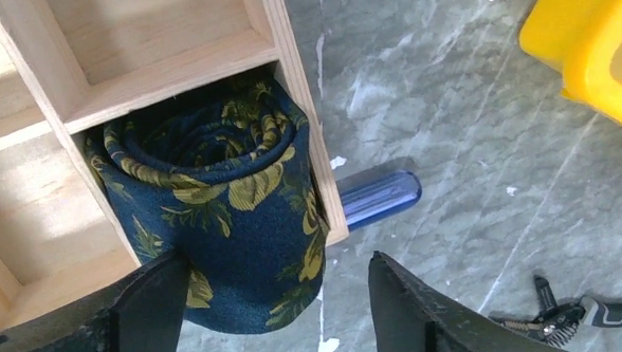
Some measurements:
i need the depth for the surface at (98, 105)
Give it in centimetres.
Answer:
15.2 cm
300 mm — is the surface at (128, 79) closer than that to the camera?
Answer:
yes
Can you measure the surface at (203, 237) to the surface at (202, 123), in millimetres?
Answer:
48 mm
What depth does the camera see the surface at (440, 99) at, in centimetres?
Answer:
23.6 cm
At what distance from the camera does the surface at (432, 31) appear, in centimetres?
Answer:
22.0 cm
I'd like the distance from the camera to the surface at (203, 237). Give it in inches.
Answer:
5.0 in
